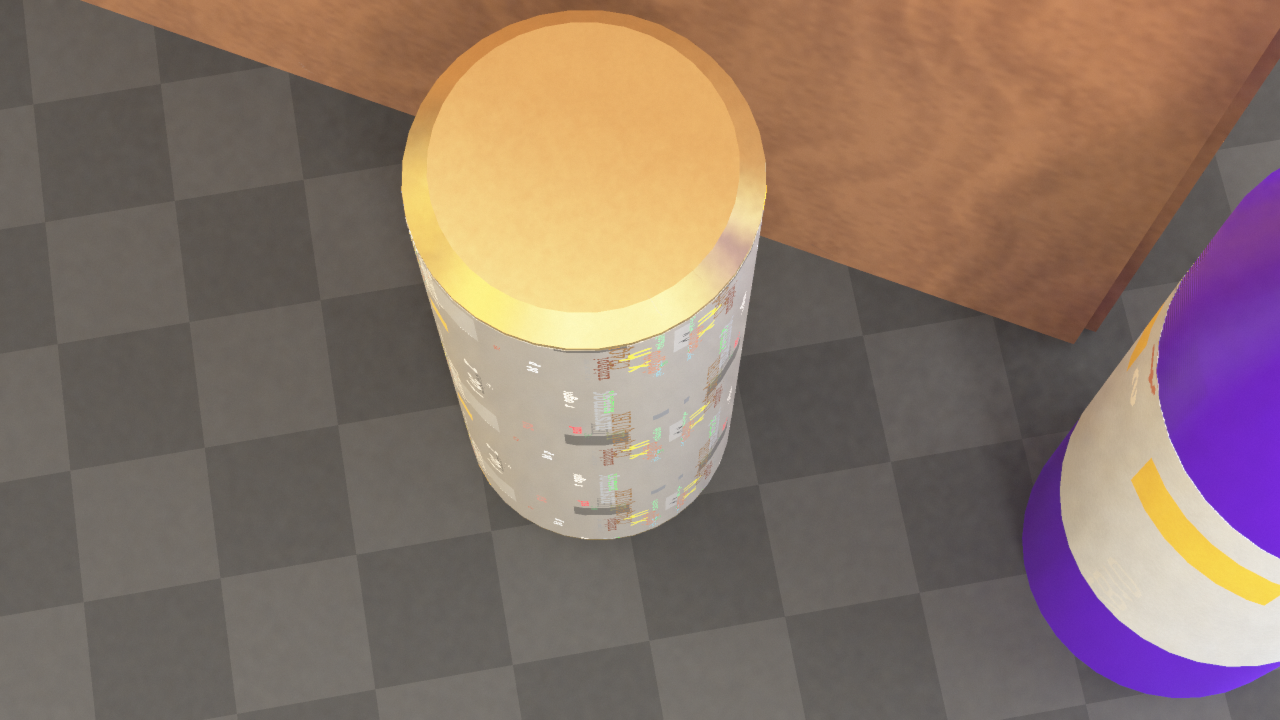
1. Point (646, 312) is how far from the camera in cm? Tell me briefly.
Roughly 30 centimetres from the viewpoint.
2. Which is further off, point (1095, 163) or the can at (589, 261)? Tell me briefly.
Probably point (1095, 163).
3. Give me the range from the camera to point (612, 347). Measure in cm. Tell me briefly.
30 centimetres, roughly.
